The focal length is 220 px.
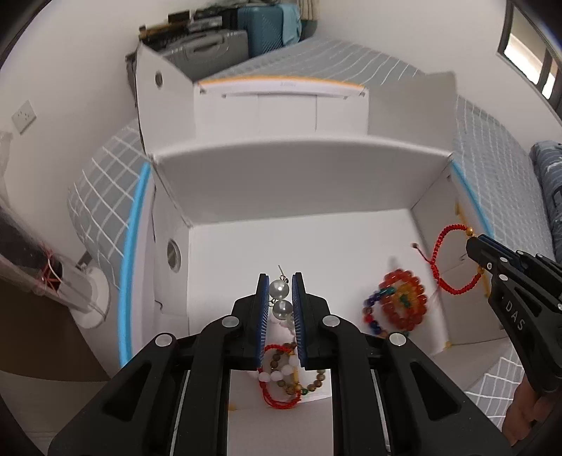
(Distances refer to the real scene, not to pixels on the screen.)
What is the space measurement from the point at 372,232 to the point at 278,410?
248 millimetres

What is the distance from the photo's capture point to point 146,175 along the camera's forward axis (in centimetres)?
14.9

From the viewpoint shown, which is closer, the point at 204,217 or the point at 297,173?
the point at 297,173

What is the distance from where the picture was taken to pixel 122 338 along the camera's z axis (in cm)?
9.3

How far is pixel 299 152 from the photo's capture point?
7.19 inches

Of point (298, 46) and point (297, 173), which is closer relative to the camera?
point (297, 173)

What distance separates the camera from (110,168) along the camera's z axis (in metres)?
0.31

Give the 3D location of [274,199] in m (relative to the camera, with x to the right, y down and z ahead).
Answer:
(-0.005, -0.035, 0.238)

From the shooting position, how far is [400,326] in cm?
20.8

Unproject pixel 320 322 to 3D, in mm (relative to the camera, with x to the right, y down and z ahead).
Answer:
(15, 34, 75)

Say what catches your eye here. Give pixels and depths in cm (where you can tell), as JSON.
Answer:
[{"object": "pearl earring", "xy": [280, 289], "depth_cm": 11.7}, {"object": "white box", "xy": [302, 182], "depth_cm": 22.0}, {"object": "multicoloured bead bracelet", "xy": [400, 302]}]

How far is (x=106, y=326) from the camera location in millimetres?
637

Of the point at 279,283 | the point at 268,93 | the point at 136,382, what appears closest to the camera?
the point at 136,382

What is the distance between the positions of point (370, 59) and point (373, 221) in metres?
0.94

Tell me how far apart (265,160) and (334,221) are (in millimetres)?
134

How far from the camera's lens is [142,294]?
12.1cm

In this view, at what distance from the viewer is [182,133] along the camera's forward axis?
0.857 ft

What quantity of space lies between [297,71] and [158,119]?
629 mm
